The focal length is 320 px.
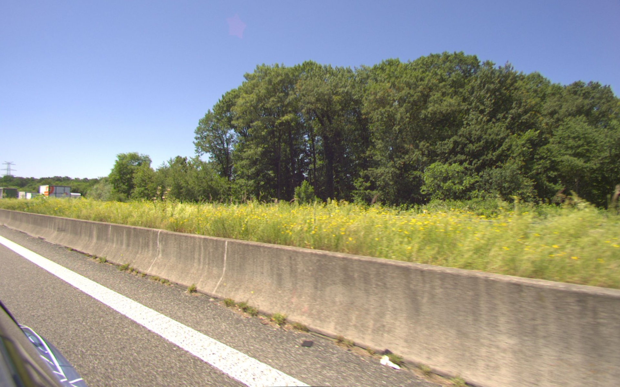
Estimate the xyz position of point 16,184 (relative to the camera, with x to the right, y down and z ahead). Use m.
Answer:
(-67.71, -1.75, 75.52)

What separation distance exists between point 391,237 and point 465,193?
3644 cm

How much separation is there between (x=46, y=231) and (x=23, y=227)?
358cm

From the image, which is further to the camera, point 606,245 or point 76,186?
point 76,186

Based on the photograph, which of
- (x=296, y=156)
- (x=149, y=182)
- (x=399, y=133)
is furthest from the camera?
(x=149, y=182)

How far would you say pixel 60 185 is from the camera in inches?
1423

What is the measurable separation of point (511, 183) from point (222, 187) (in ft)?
134

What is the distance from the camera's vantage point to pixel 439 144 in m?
45.7

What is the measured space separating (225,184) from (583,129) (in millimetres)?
48779

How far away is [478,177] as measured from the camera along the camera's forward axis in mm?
36068

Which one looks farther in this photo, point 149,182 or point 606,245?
point 149,182

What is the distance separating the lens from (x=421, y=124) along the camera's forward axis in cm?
4309

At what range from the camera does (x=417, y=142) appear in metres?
40.3

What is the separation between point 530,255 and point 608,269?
54 cm

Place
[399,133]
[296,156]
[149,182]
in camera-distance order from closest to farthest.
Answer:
[399,133], [296,156], [149,182]

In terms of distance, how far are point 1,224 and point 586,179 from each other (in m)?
55.2

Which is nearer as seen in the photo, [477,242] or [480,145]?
[477,242]

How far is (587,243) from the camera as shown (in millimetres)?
3089

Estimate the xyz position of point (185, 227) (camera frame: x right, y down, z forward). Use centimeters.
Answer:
(-287, 81, 774)

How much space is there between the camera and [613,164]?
119 ft

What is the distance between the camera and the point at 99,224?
25.8 ft

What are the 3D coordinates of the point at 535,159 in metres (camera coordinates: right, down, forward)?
(29.94, -4.21, 41.80)

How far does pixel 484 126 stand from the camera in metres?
37.2
